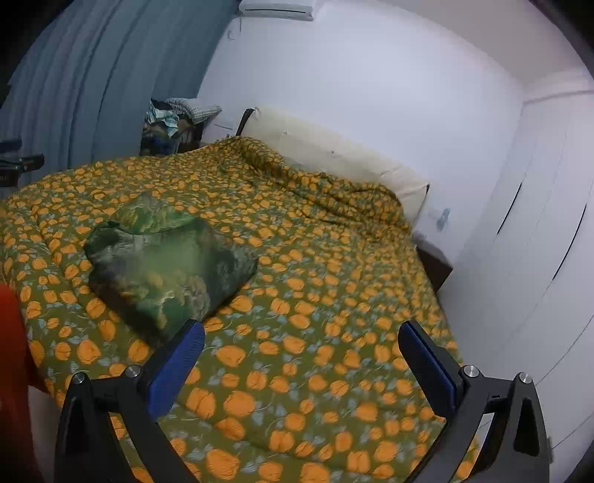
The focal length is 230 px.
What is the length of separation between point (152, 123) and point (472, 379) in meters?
2.29

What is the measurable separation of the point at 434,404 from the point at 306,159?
186.3cm

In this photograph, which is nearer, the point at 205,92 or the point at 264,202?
the point at 264,202

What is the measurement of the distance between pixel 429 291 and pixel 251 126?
6.225 feet

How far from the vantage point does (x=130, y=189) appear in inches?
27.69

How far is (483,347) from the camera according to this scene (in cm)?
111.9

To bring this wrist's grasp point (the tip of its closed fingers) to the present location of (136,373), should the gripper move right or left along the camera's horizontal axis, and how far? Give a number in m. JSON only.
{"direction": "left", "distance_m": 0.061}

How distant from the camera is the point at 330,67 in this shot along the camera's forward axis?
155.8 cm

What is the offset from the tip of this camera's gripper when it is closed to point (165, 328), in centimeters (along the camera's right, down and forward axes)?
(-22.2, 8.4, 18.2)

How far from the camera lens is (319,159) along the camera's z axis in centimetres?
173.0

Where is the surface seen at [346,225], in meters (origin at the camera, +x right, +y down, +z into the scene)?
(0.268, -0.164, 1.308)

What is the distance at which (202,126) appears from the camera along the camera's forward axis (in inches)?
78.74

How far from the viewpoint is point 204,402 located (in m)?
0.28

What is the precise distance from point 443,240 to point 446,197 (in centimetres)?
43.8

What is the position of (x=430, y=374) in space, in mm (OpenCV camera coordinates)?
(54, 51, 75)

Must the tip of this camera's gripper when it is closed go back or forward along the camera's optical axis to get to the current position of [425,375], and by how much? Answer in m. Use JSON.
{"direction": "back", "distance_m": 0.050}

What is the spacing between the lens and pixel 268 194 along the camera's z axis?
3.977 feet

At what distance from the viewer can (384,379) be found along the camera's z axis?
466mm

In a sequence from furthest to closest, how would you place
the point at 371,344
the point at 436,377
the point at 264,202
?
the point at 264,202 > the point at 371,344 > the point at 436,377

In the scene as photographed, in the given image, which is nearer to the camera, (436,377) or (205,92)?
(436,377)

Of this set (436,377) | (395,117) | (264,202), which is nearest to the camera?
(436,377)

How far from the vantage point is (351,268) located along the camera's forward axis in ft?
2.90

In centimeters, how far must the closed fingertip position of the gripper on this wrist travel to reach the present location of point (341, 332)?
47.2

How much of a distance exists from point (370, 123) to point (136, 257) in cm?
198.7

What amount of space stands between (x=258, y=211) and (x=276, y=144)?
104.8 cm

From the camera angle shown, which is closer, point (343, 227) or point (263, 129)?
point (343, 227)

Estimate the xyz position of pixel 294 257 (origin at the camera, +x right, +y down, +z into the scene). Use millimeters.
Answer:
(-21, 13, 791)
